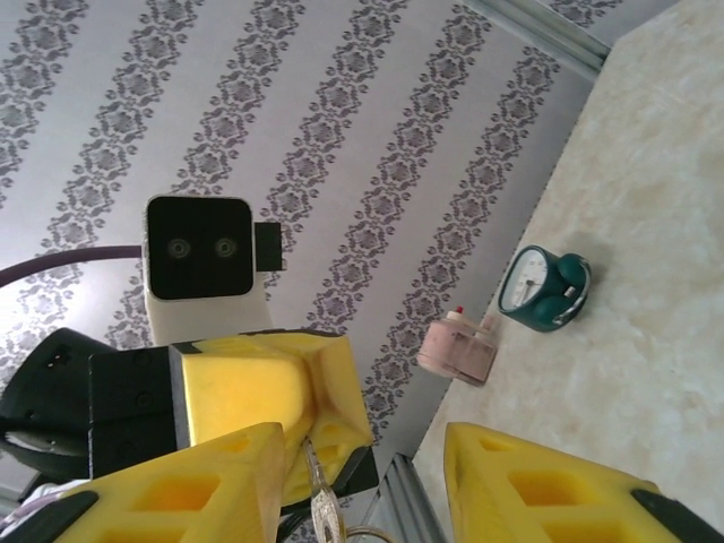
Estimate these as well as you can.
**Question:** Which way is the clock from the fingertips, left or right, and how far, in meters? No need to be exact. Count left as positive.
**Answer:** -0.19

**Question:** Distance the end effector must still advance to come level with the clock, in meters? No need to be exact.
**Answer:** 0.33

